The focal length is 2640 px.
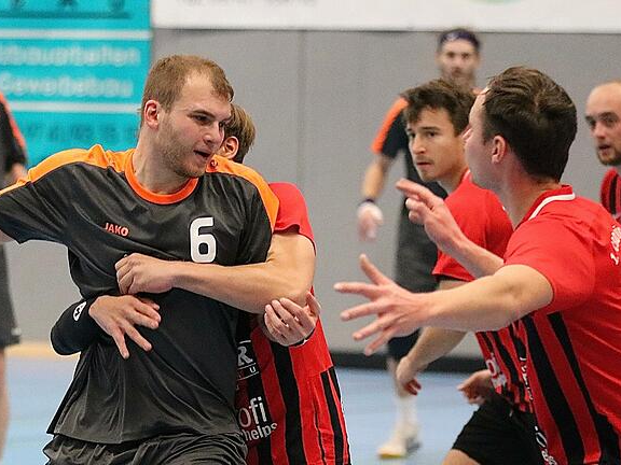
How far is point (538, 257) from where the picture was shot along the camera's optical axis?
20.6 ft

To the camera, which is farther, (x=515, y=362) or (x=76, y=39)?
(x=76, y=39)

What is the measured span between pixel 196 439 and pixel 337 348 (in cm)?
1307

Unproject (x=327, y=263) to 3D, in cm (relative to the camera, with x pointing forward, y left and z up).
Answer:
(2003, -13, -23)

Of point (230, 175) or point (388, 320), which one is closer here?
point (388, 320)

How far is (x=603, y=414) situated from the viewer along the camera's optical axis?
722 centimetres

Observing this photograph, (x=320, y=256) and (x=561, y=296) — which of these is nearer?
(x=561, y=296)

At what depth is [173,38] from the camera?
2032 cm

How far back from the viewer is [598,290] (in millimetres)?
6791

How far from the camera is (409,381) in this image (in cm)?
947

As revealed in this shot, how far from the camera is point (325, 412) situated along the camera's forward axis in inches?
304

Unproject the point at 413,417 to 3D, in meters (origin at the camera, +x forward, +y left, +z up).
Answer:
(14.70, -0.57, -1.03)

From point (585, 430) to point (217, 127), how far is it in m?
1.32

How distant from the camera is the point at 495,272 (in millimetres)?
6584

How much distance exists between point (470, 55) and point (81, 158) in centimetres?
774

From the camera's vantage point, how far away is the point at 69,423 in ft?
24.2

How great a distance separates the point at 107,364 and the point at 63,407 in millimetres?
260

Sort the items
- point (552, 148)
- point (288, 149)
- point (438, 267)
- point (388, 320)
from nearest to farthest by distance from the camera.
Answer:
point (388, 320) < point (552, 148) < point (438, 267) < point (288, 149)

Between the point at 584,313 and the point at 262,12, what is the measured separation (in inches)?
519

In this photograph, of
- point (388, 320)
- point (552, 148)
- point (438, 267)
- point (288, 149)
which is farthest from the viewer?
point (288, 149)

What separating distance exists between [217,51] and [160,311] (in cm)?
1305

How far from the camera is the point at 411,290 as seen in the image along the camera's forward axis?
573 inches

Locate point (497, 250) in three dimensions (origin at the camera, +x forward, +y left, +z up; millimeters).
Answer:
(8711, -617, -59)
